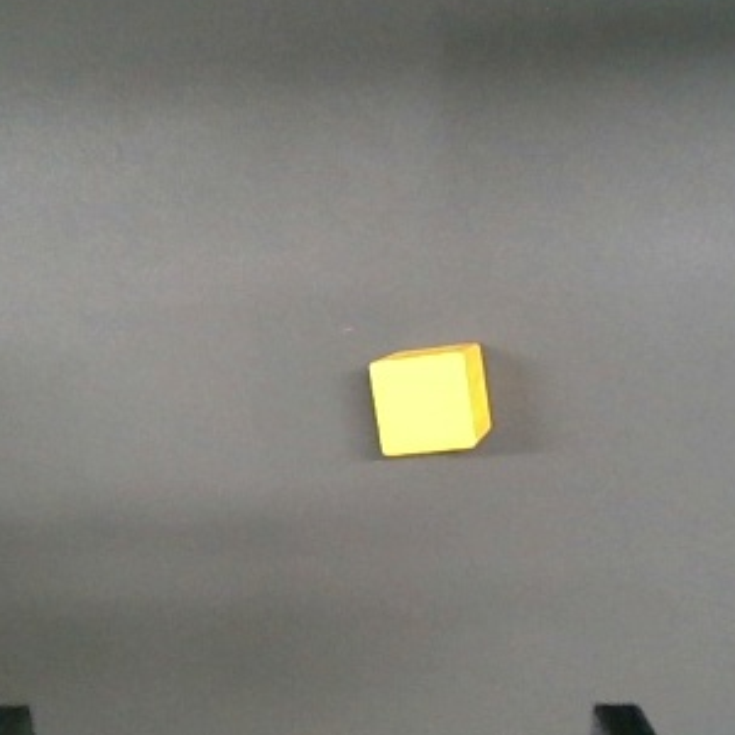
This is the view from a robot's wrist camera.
1. How wide do my fingers need to spread to hold the block at (429, 393)?
0.058 meters.
2. What's the range from the camera to the block at (429, 393)?
0.483 meters.
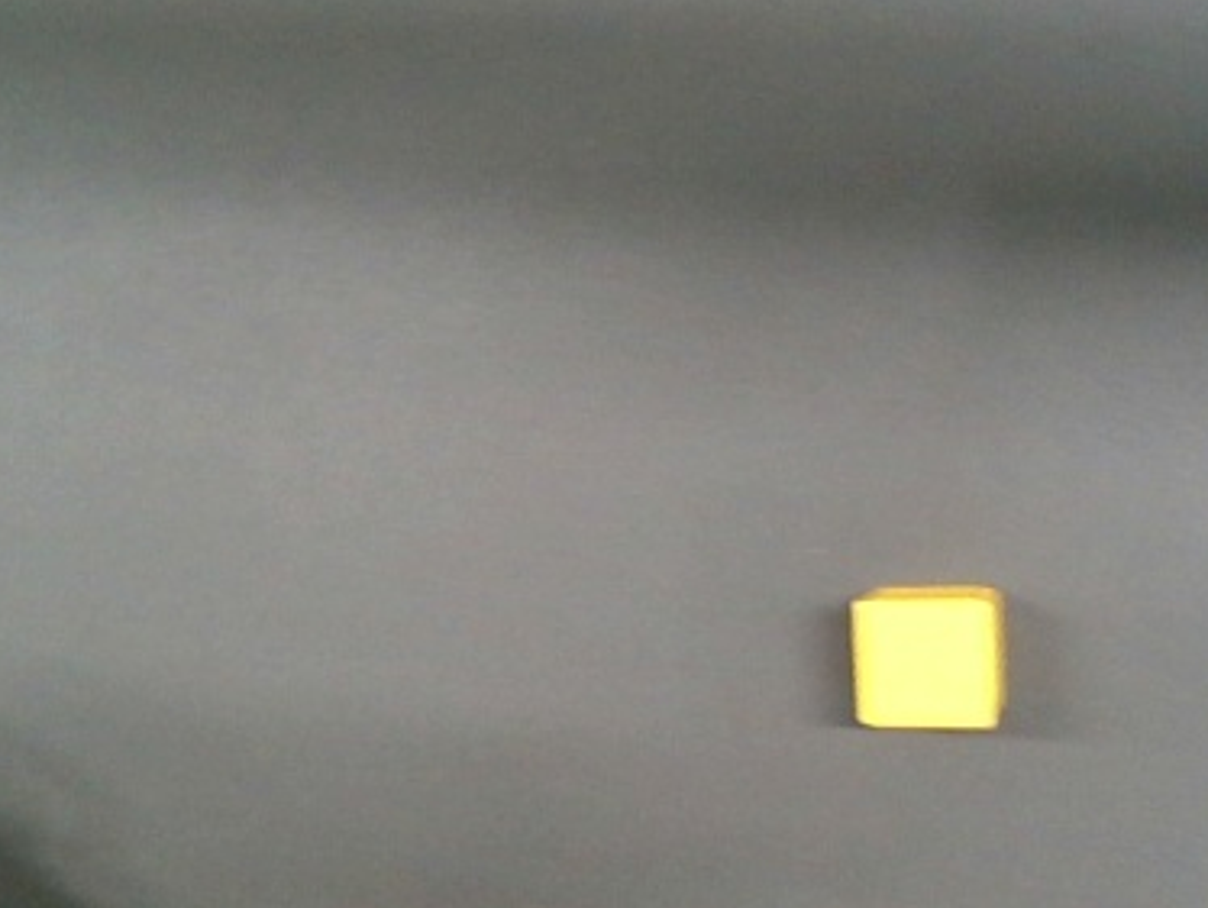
3. What's the range from the camera to the block at (925, 644)?
0.481 meters.
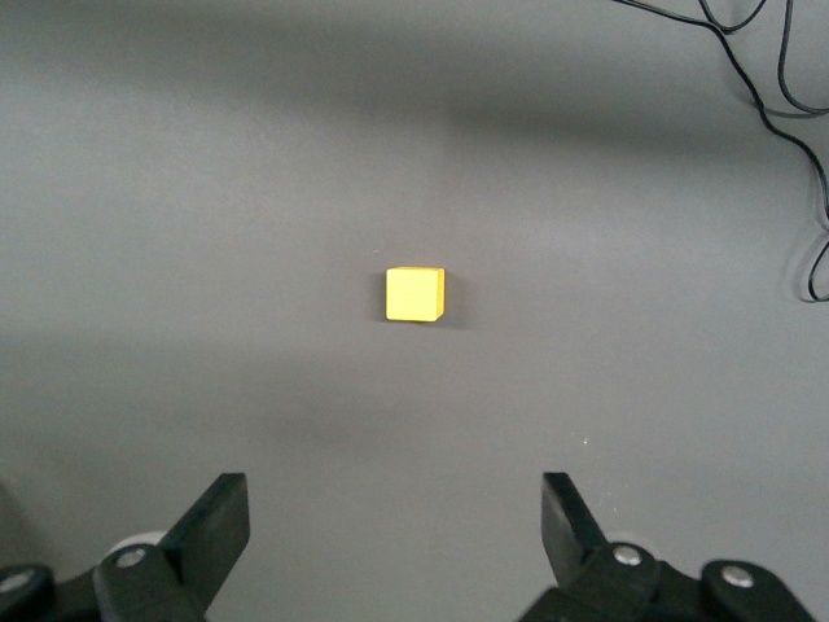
4. What's the range from the camera to the block at (412, 288)?
0.487 meters.
